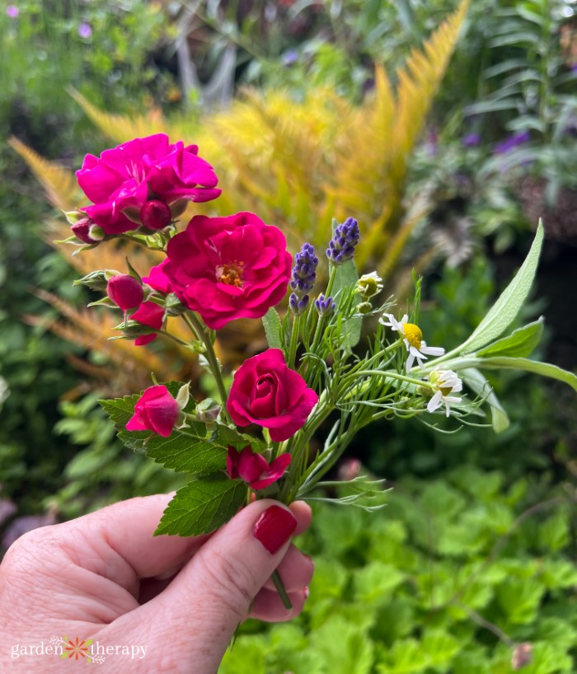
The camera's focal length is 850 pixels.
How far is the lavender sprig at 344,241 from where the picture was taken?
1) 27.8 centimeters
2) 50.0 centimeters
1
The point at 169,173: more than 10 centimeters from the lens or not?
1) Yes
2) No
1
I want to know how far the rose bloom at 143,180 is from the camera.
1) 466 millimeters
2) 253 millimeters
2
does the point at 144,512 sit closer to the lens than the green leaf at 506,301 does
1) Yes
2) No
2
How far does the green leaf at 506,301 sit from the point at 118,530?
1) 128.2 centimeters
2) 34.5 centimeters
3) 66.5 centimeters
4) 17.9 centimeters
4
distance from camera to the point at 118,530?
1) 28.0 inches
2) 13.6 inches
2
